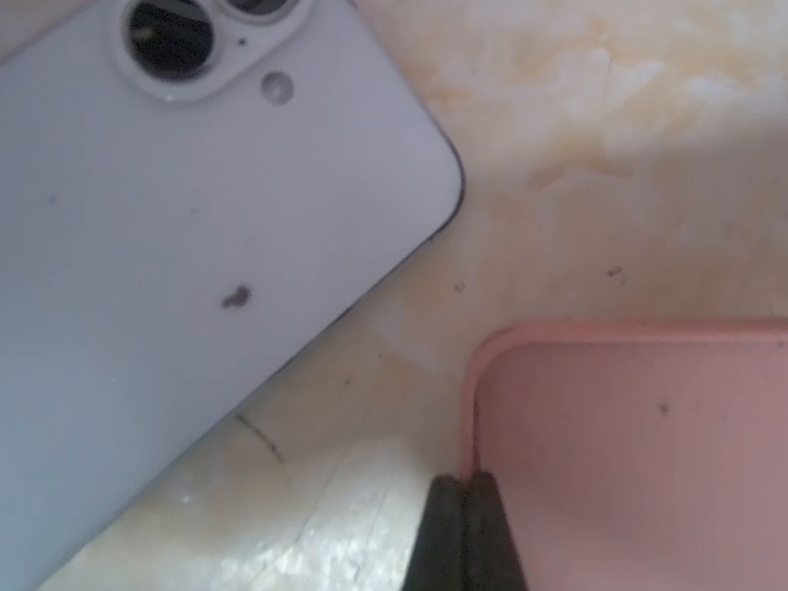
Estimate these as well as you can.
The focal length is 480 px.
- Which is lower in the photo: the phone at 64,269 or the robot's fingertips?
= the robot's fingertips
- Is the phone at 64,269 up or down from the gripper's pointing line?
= up
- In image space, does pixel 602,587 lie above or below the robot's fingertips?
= below
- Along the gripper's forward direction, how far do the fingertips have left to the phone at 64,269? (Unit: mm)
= 13
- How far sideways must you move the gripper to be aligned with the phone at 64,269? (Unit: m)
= left 0.070
